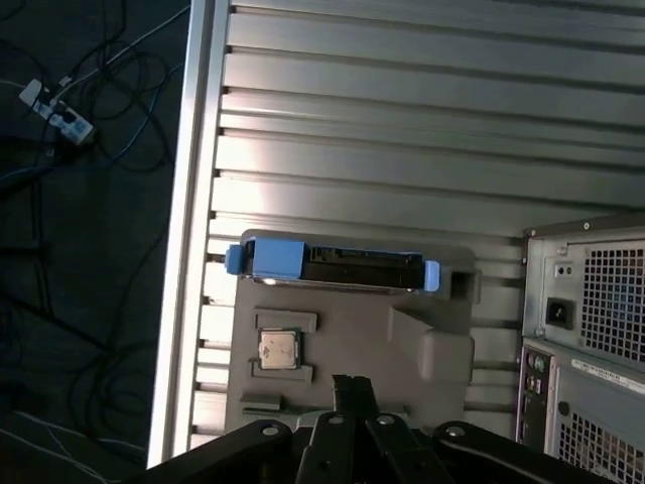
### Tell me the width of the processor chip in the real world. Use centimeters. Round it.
3

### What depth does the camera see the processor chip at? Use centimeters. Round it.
35

